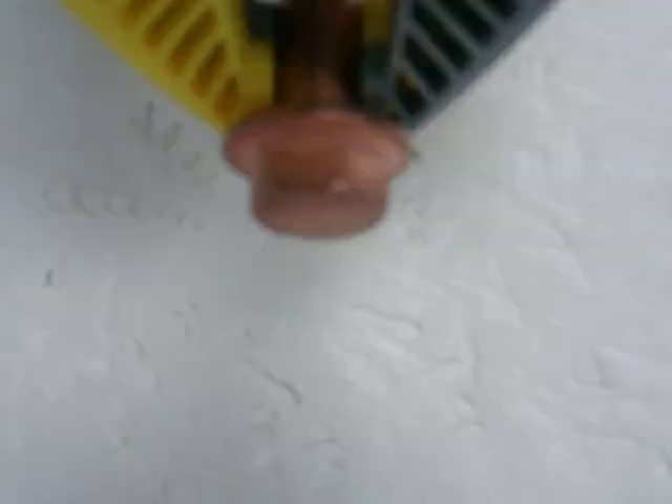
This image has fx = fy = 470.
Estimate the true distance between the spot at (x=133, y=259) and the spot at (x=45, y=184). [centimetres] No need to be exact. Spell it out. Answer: three centimetres
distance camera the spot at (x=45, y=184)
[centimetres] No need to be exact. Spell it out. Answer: fifteen centimetres
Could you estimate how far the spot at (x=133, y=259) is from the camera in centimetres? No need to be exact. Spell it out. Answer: fifteen centimetres
